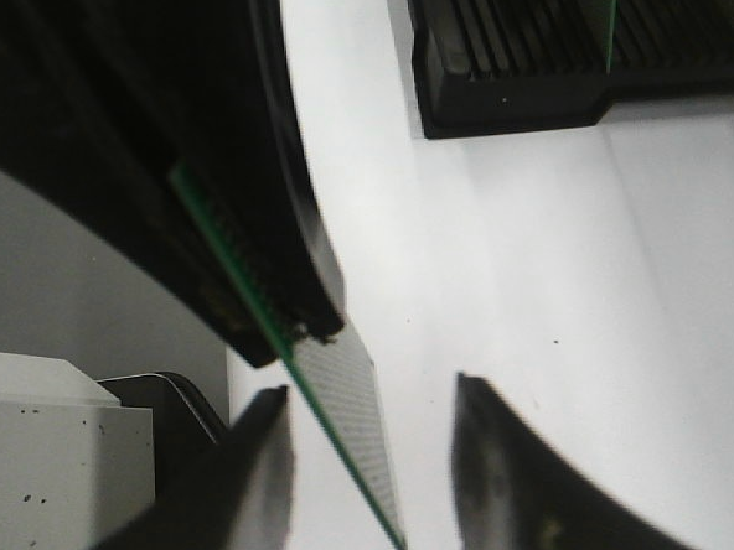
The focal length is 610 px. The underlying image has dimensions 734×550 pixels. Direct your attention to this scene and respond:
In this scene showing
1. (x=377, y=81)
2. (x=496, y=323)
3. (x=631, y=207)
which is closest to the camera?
(x=496, y=323)

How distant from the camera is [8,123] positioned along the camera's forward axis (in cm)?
7.1

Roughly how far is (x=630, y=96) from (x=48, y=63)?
310 mm

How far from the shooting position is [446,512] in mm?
247

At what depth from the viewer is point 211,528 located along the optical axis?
0.071 metres

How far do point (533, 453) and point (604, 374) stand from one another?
20.7 centimetres

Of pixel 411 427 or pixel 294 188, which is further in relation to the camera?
pixel 411 427

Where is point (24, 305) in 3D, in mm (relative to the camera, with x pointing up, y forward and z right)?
(-52, 1052, -588)

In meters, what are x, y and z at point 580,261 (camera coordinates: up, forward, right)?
(0.006, 0.297, 0.103)

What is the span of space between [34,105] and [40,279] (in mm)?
1137

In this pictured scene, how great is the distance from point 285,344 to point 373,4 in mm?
310

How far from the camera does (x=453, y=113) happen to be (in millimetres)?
311

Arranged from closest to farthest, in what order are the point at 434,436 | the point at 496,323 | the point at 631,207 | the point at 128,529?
the point at 128,529 < the point at 434,436 < the point at 496,323 < the point at 631,207

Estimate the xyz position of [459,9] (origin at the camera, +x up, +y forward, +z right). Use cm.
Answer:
(13.8, 31.7, 4.8)

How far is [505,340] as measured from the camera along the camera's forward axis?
278 mm

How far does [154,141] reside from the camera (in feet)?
0.255

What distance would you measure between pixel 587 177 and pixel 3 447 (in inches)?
20.92

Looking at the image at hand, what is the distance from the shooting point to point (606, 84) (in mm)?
311

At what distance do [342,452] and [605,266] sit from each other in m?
0.228

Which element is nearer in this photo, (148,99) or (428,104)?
(148,99)

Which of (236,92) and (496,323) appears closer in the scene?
(236,92)

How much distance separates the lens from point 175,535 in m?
0.069

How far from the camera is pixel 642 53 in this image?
30.7 centimetres
